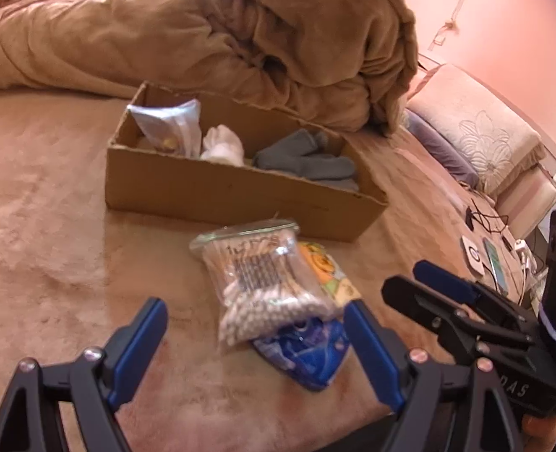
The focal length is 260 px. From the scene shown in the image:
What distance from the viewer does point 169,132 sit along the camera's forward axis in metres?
0.182

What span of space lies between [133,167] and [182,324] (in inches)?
4.38

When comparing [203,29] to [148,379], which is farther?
[203,29]

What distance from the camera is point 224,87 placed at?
1.221 ft

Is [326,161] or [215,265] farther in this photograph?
[326,161]

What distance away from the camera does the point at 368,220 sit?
0.251m

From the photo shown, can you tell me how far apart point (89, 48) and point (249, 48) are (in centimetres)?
27.0

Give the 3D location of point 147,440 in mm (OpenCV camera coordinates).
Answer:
(-75, 128, 98)

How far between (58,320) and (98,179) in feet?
0.438

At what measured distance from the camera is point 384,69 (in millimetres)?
430

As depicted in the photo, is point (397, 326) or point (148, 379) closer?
point (148, 379)

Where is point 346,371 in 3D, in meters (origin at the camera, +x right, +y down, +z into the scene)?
(0.060, 0.119, 0.183)

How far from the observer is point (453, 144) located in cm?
96.3

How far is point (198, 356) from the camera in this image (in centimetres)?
14.5

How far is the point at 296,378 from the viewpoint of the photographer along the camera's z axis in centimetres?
15.9

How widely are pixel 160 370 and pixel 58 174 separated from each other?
197 millimetres

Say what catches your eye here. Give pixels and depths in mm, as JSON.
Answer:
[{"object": "cardboard box", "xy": [238, 199], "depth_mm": 196}, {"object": "yellow tissue pack", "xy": [329, 270], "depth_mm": 192}, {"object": "blue tissue pack", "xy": [306, 354], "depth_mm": 162}]

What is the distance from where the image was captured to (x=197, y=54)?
1.014 ft
